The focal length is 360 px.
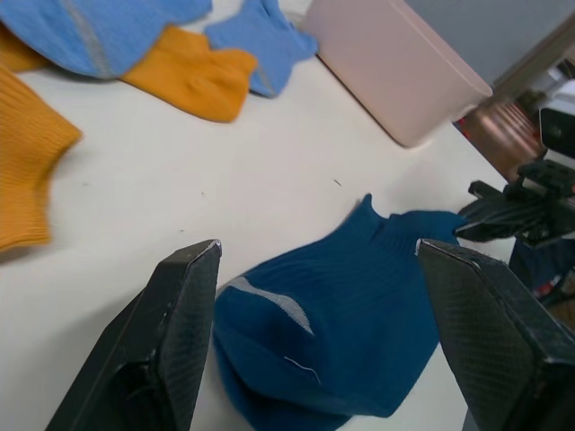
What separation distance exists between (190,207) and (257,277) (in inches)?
1.92

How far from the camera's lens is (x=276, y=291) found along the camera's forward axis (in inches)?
6.50

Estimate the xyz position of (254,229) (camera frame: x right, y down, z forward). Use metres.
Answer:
(-0.018, 0.008, 0.194)

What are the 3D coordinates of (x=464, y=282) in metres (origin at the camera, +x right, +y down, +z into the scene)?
(0.039, 0.015, 0.078)

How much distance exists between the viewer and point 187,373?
0.231 feet

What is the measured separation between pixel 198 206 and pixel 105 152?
0.050 m

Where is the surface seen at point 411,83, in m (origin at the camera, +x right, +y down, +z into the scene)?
(0.135, -0.143, 0.385)

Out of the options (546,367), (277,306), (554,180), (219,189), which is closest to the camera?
(546,367)

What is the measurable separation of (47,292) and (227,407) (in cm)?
7.3

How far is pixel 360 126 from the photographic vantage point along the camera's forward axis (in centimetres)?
38.7

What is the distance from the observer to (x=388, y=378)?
0.170 m

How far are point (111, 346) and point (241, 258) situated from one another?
0.377 ft

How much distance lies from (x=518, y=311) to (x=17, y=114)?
0.540ft

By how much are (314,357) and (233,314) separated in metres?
0.038

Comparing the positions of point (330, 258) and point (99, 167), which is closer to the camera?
point (99, 167)

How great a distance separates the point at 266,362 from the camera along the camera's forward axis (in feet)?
0.432

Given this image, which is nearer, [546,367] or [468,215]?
[546,367]

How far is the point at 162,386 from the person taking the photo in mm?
60

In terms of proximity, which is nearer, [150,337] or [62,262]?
[150,337]

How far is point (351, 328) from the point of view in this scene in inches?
6.98

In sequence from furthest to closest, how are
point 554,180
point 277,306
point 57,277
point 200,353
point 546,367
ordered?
point 554,180 > point 277,306 > point 57,277 > point 200,353 > point 546,367

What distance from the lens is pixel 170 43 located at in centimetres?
25.0

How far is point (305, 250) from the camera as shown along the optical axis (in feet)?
0.653
